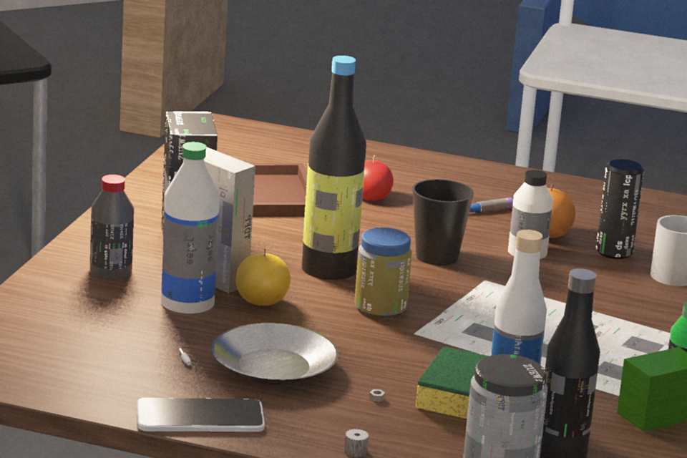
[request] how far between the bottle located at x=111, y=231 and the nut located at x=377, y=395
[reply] 1.5 feet
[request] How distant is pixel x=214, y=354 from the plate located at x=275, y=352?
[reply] 0.3 feet
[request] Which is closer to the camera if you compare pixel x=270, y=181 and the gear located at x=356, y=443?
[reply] the gear located at x=356, y=443
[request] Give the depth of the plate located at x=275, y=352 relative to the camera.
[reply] 8.9 feet
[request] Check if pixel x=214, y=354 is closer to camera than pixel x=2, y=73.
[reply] yes
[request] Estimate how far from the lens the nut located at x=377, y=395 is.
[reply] 8.6 feet
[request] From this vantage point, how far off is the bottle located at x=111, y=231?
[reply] 9.4 feet
